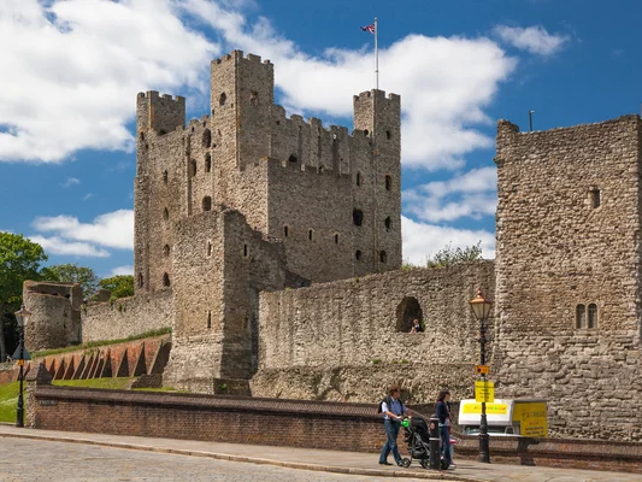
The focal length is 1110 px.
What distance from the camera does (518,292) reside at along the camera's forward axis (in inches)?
1252

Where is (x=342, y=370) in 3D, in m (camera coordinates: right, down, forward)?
(0.80, 4.79, 41.15)

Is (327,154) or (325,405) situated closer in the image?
(325,405)

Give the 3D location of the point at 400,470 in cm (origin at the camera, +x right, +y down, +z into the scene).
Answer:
(158, 455, 2207)

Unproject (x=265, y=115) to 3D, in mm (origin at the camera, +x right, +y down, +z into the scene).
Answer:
(-3275, -7441, 65829)

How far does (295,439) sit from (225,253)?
68.4 feet

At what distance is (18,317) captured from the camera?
3852cm

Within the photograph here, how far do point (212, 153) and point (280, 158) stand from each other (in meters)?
4.21

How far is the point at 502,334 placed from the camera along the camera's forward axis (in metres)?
31.8

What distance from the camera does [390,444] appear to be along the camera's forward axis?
2306 centimetres

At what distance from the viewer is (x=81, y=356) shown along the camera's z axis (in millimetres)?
63348

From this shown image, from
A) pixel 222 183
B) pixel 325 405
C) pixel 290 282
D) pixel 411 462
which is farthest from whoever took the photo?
pixel 222 183

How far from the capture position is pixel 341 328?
138ft

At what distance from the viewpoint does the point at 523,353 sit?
31.4m

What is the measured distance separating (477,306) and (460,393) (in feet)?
36.4

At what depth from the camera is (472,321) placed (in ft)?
120

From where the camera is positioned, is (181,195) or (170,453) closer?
(170,453)

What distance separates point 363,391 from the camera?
39.9 m

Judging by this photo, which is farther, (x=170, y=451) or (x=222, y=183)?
(x=222, y=183)

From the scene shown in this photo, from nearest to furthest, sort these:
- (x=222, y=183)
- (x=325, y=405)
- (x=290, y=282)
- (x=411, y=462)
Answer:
(x=411, y=462) → (x=325, y=405) → (x=290, y=282) → (x=222, y=183)

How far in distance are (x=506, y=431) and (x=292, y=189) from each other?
34775mm

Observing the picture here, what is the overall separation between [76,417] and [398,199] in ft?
137

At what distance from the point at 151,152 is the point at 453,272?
41.2 m
